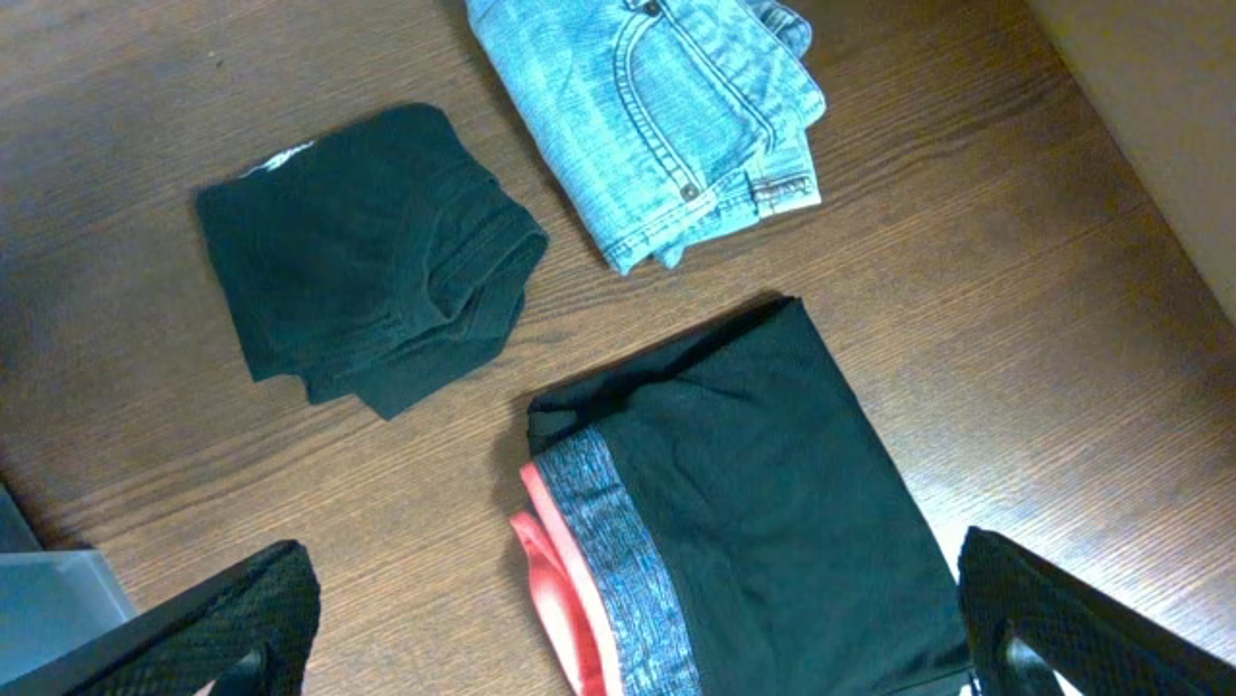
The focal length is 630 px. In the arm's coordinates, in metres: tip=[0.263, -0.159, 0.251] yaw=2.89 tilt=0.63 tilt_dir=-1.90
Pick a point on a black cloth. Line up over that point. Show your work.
Black cloth: pixel (761, 480)
Spot straight below the gripper: (590, 503)
Error right in the picture ≈ 0.091 m
Error up in the picture ≈ 0.011 m
Picture right, in the arm's axes = (cos(yaw), sin(yaw)) = (cos(2.89), sin(2.89)) = (-0.969, 0.249)
Picture up, in the arm's axes = (-sin(yaw), cos(yaw)) = (-0.249, -0.969)
Move = error right · picture right + error up · picture up = 0.091 · (-0.969, 0.249) + 0.011 · (-0.249, -0.969) = (-0.091, 0.012) m
Target = tip + move = (0.263, -0.159) + (-0.091, 0.012) = (0.172, -0.147) m
Distance to move = √((-0.091)² + 0.012²) = 0.092 m
Lined up already (within 0.02 m)? 0.092 ≥ 0.02, so no
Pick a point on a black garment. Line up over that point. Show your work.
Black garment: pixel (375, 244)
Spot straight below the gripper: (590, 503)
Error right in the picture ≈ -0.117 m
Error up in the picture ≈ 0.134 m
Picture right, in the arm's axes = (cos(yaw), sin(yaw)) = (cos(2.89), sin(2.89)) = (-0.969, 0.249)
Picture up, in the arm's axes = (-sin(yaw), cos(yaw)) = (-0.249, -0.969)
Move = error right · picture right + error up · picture up = -0.117 · (-0.969, 0.249) + 0.134 · (-0.249, -0.969) = (0.080, -0.159) m
Target = tip + move = (0.263, -0.159) + (0.080, -0.159) = (0.343, -0.318) m
Distance to move = √(0.080² + (-0.159)²) = 0.178 m
Lined up already (within 0.02 m)? 0.178 ≥ 0.02, so no
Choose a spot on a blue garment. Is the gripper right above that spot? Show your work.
Blue garment: pixel (667, 95)
Spot straight below the gripper: (590, 503)
Error right in the picture ≈ 0.040 m
Error up in the picture ≈ 0.222 m
Picture right, in the arm's axes = (cos(yaw), sin(yaw)) = (cos(2.89), sin(2.89)) = (-0.969, 0.249)
Picture up, in the arm's axes = (-sin(yaw), cos(yaw)) = (-0.249, -0.969)
Move = error right · picture right + error up · picture up = 0.040 · (-0.969, 0.249) + 0.222 · (-0.249, -0.969) = (-0.094, -0.205) m
Target = tip + move = (0.263, -0.159) + (-0.094, -0.205) = (0.169, -0.364) m
Distance to move = √((-0.094)² + (-0.205)²) = 0.226 m
Lined up (within 0.02 m)? 0.226 ≥ 0.02, so no
